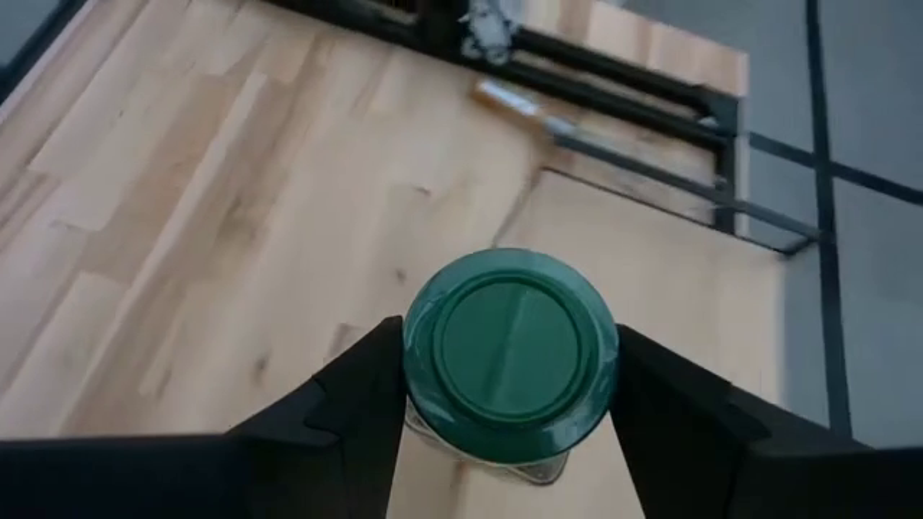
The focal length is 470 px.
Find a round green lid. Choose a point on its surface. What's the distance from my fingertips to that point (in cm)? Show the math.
Where the fingertips would meet: pixel (508, 343), depth ≈ 10.9 cm
Round green lid: pixel (511, 358), depth ≈ 9.3 cm
Forward = object depth − fingertip depth = 9.3 − 10.9 = -1.6 cm
Right of the fingertips ≈ -0.1 cm
Down from the fingertips ≈ 0.0 cm
Straight-line distance = √(forward² + right² + down²) = √((-1.6)² + (-0.1)² + 0.0²) = 1.6 cm
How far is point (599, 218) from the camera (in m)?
0.336
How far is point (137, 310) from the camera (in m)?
0.394
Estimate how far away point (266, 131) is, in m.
0.474
